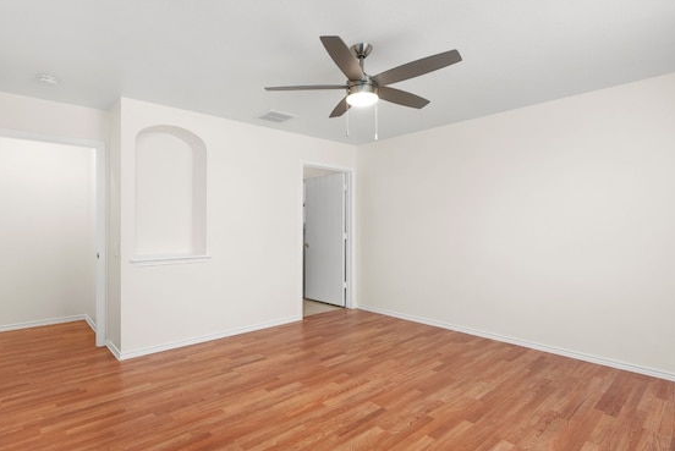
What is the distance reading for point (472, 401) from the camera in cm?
278

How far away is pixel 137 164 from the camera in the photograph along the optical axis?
12.9 ft

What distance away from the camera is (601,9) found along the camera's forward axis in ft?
7.19

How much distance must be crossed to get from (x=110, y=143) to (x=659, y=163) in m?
5.17

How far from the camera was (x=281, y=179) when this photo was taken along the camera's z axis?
15.9ft

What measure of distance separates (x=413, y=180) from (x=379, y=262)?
1.29 m

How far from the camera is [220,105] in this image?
3.83m

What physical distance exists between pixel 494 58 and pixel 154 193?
3558 millimetres

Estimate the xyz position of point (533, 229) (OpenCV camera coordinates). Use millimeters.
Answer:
(2056, 37, 3963)

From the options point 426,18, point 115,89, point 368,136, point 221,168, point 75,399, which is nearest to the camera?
point 426,18

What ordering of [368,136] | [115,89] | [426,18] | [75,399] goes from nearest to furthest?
[426,18]
[75,399]
[115,89]
[368,136]

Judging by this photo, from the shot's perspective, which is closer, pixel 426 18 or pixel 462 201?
pixel 426 18

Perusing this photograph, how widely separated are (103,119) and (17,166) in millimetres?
1652

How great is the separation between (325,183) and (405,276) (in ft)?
6.46

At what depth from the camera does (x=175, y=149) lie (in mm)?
4210

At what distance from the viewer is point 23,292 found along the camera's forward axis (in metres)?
4.57

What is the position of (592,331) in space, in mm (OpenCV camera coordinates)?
(2409, 1006, 3591)

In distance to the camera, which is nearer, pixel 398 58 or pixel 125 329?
pixel 398 58

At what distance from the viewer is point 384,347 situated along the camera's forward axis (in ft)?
13.0

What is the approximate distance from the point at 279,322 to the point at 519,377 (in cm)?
280

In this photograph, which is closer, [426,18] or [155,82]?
[426,18]

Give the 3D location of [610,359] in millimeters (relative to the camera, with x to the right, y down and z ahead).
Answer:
(2502, 1233, 3485)

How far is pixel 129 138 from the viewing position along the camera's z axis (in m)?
3.59
